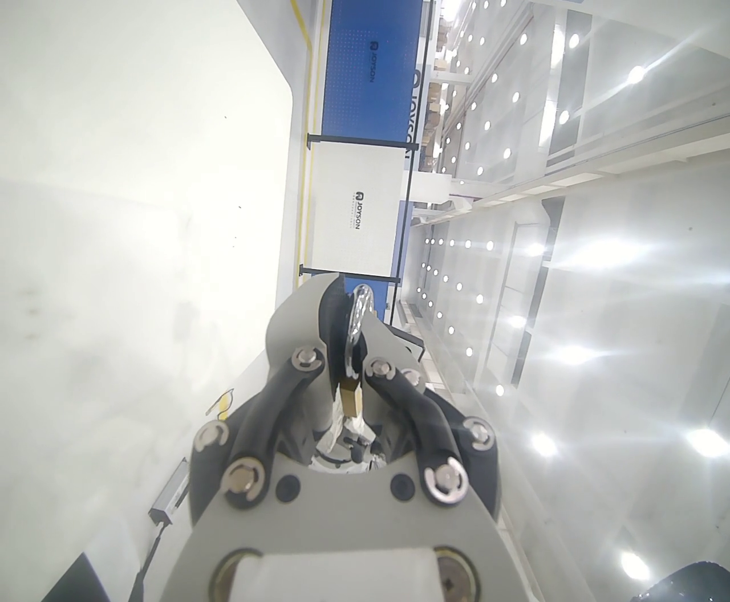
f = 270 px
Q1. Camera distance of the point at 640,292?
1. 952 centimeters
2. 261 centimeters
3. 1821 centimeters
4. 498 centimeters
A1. 2

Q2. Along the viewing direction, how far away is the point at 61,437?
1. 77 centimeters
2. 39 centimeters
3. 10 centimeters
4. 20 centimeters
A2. 4

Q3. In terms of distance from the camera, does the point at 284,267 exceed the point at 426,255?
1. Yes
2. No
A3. 2

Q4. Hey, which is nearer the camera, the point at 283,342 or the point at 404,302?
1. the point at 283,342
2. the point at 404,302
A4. 1

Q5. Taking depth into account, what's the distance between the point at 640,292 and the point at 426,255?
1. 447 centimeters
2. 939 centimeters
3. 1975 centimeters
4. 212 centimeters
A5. 1

